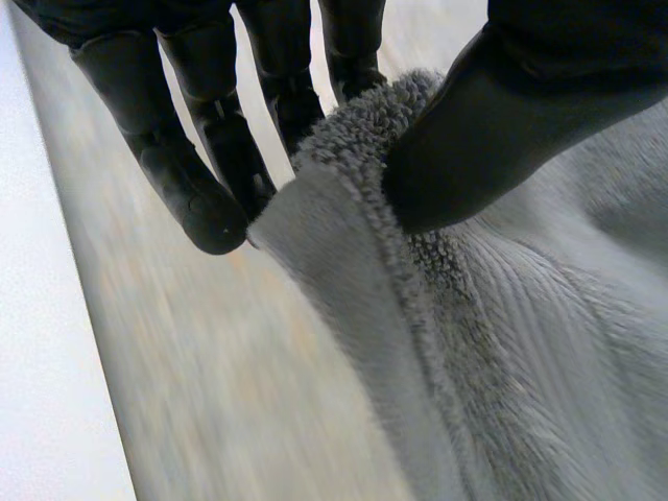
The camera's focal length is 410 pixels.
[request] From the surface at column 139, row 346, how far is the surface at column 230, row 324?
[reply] 13.3 centimetres
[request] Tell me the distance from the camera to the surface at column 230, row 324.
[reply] 55.7 centimetres
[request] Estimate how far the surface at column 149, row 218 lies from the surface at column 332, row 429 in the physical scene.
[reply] 40.2 centimetres
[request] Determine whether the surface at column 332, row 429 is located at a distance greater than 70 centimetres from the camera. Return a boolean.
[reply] false
